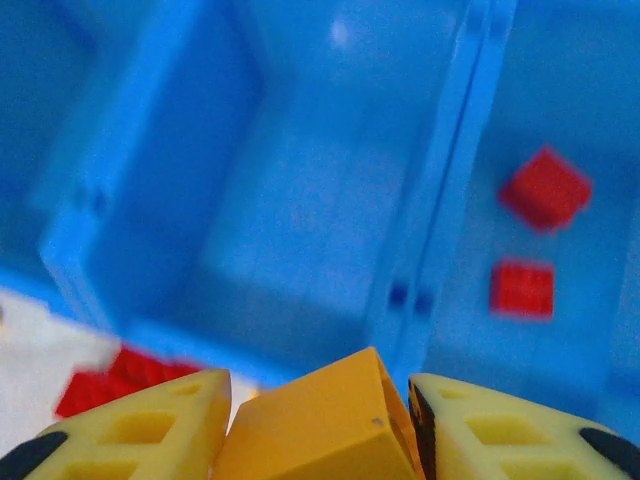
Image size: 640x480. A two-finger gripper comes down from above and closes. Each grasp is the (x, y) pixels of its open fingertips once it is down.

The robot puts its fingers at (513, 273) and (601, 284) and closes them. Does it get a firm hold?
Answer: No

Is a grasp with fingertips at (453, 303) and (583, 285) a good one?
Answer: Yes

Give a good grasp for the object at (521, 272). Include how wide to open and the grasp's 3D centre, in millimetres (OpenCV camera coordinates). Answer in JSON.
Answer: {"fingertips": [[474, 285], [560, 297]], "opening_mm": 54, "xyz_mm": [131, 32, 253]}

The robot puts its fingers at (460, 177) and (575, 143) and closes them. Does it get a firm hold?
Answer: No

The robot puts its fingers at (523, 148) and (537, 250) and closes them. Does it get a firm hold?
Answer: No

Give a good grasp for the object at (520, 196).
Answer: [[480, 217], [593, 173]]

